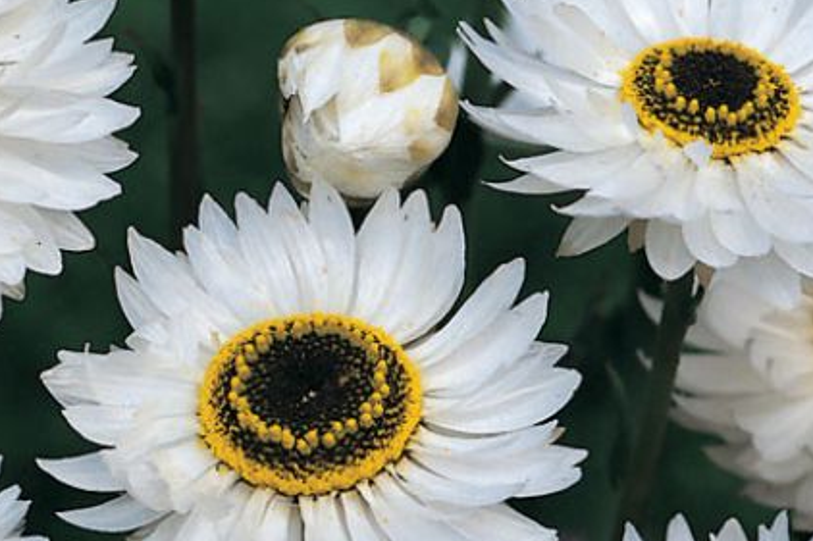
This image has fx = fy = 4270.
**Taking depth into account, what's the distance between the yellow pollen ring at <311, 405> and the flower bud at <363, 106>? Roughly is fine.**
~1 inch

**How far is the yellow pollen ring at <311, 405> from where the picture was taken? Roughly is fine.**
~15 inches

